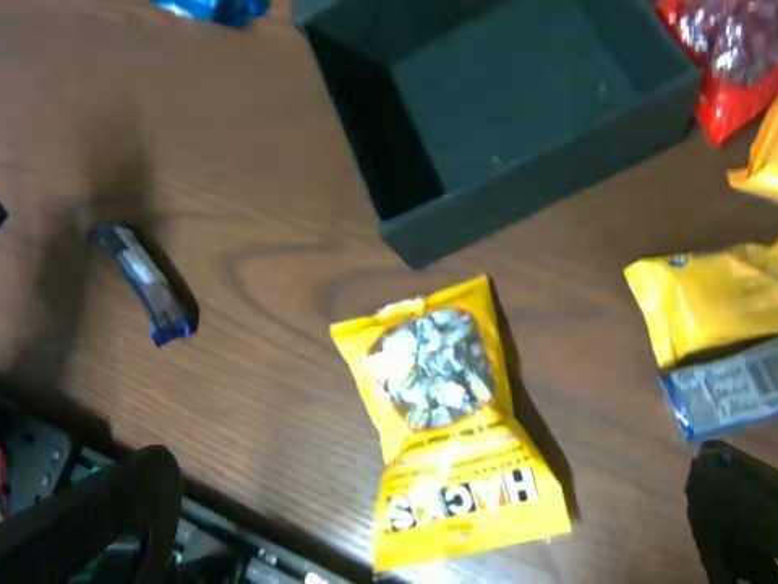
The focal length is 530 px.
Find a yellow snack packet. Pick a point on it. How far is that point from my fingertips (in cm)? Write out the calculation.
Where the fingertips would meet: pixel (428, 483), depth ≈ 9.5 cm
Yellow snack packet: pixel (472, 495), depth ≈ 30.4 cm
Forward = object depth − fingertip depth = 30.4 − 9.5 = 20.9 cm
Right of the fingertips ≈ 2.5 cm
Down from the fingertips ≈ 8.4 cm
Straight-line distance = √(forward² + right² + down²) = √(20.9² + 2.5² + 8.4²) = 22.7 cm
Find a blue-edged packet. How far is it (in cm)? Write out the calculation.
Position in the image: (746, 388)
Edge pixels: (735, 355), (756, 422)
Span in the image = √((756 − 735)² + (422 − 355)²) = 70 px
True span ≈ 3.6 cm
Depth = focal length × true span / span in the image = 530 × 3.6 / 70 = 27.3 cm
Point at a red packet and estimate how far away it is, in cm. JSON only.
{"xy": [770, 46], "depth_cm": 31.5}
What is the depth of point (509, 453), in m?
0.302
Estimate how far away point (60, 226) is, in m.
0.496
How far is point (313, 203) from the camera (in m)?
0.420
